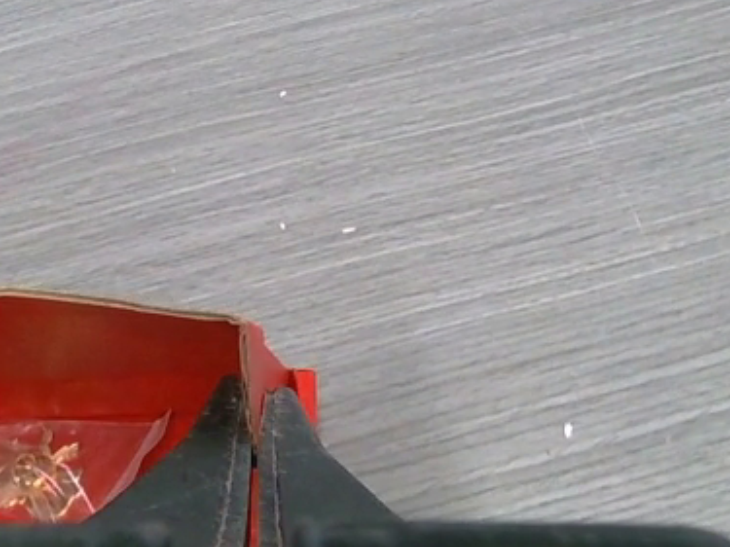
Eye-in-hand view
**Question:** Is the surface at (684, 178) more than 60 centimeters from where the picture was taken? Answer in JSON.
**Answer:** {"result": false}

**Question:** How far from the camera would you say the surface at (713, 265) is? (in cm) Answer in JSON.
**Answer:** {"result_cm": 24.6}

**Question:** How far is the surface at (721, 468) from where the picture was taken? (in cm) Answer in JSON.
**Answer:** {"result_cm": 21.5}

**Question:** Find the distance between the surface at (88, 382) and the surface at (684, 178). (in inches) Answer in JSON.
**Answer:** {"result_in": 7.8}

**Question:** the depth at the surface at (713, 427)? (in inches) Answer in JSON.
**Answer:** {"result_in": 8.7}

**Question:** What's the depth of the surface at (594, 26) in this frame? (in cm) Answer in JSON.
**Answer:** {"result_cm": 29.7}

